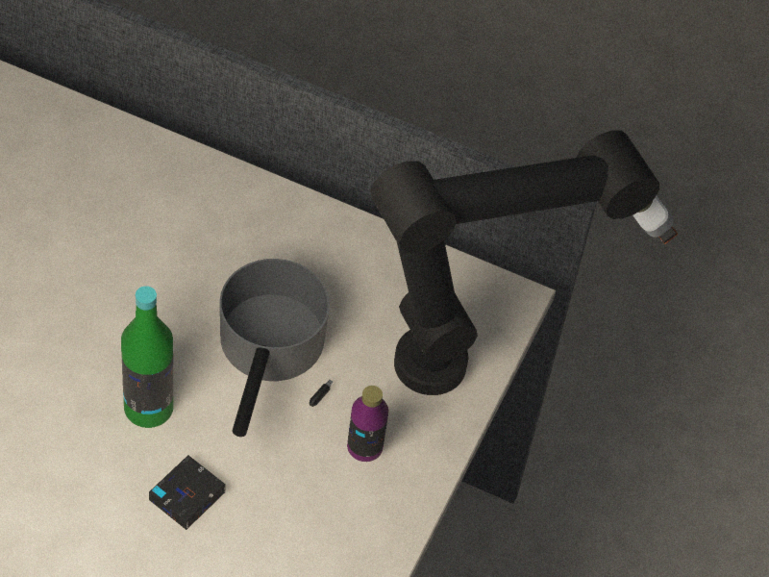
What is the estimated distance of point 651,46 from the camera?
4.808m

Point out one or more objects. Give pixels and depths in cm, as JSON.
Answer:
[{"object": "plug", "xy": [320, 393], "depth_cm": 317.1}, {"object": "box", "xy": [186, 491], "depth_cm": 303.7}]

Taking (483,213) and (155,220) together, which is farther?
(155,220)

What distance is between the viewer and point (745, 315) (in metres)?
4.381

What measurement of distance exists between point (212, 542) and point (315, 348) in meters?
0.353

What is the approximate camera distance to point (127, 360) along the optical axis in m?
2.993

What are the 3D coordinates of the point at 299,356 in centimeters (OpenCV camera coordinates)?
(-13.1, 10.4, 315.1)

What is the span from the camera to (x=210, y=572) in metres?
2.994

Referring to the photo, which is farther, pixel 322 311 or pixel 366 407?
pixel 322 311

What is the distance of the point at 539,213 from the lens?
335.0 centimetres

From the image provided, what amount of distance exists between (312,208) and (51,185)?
1.419ft

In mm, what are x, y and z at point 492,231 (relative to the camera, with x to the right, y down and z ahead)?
(182, -96, 3438)

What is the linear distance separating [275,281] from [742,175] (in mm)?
1686

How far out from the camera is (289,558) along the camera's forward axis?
3.018m

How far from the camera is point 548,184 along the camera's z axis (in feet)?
9.452

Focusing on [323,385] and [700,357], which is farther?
[700,357]

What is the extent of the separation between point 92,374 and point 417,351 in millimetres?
505

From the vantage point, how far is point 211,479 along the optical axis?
120.17 inches
